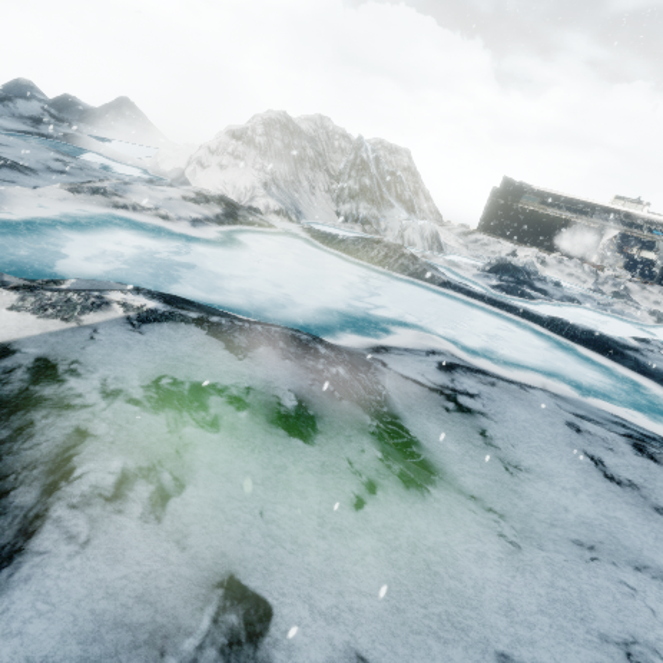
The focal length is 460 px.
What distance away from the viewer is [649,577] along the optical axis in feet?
15.6

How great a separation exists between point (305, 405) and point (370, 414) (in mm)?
886

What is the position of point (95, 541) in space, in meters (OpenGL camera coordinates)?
(-1.54, -1.36, -2.99)

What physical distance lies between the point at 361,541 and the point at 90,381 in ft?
9.21

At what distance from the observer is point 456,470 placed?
5.60m

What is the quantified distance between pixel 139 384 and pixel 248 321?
2078mm

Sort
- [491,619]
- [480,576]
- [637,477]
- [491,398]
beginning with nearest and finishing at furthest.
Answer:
[491,619], [480,576], [637,477], [491,398]

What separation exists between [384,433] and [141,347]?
115 inches

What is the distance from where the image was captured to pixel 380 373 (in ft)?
24.2

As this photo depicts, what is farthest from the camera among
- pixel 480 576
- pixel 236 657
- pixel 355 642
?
pixel 480 576

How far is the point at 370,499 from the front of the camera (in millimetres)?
4339

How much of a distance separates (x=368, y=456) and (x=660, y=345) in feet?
54.5

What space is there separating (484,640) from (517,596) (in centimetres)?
68

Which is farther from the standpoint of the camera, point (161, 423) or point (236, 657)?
point (161, 423)

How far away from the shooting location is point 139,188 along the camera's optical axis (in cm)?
1620

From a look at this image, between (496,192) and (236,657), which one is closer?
(236,657)

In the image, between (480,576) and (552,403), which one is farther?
(552,403)

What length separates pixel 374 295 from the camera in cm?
1401

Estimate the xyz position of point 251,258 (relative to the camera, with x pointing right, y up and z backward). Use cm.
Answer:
(-249, 228, -1385)

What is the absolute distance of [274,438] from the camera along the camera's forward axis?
4.52m

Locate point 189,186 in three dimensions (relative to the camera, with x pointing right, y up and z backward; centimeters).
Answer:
(-704, 719, -2188)

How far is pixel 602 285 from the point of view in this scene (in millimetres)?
29760

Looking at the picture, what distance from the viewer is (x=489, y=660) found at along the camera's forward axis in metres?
3.27
